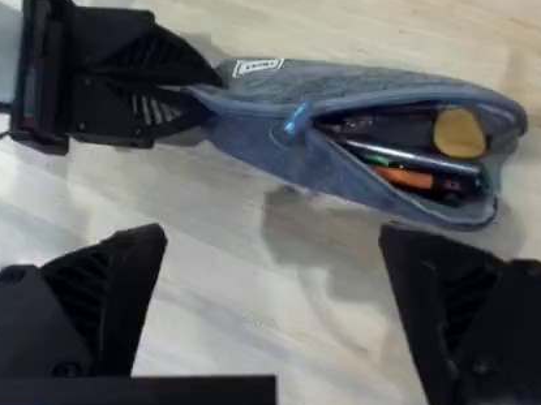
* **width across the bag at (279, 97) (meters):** 0.085
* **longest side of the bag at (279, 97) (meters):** 0.196
